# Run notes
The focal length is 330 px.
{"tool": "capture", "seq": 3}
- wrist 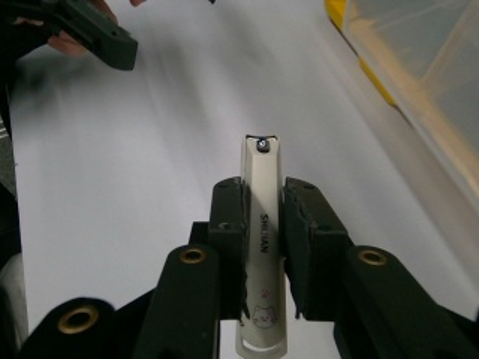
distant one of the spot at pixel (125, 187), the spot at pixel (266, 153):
the spot at pixel (125, 187)
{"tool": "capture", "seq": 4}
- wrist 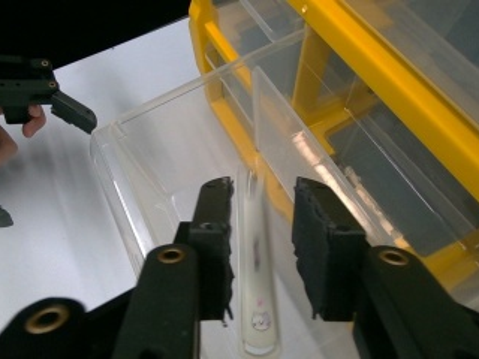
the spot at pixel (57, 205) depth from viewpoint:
13.0 in
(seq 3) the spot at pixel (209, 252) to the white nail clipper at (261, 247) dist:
0.8 in
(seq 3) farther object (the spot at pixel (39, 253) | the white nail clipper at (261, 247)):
the spot at pixel (39, 253)
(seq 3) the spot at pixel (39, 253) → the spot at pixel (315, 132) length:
9.4 in
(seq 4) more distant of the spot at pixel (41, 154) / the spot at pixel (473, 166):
the spot at pixel (41, 154)
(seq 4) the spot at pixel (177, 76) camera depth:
15.7 in
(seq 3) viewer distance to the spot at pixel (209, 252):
2.7 in
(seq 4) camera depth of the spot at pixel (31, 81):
9.9 in
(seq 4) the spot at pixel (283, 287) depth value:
11.3 in
